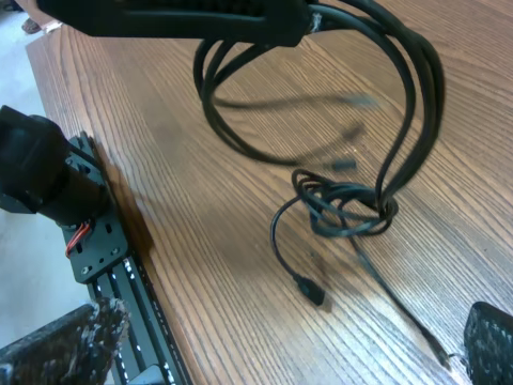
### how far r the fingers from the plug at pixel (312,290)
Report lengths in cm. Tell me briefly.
About 26.2 centimeters from the plug at pixel (312,290).

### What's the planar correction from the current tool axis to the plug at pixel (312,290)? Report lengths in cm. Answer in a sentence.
It's 1.3 centimeters right and 16.4 centimeters down.

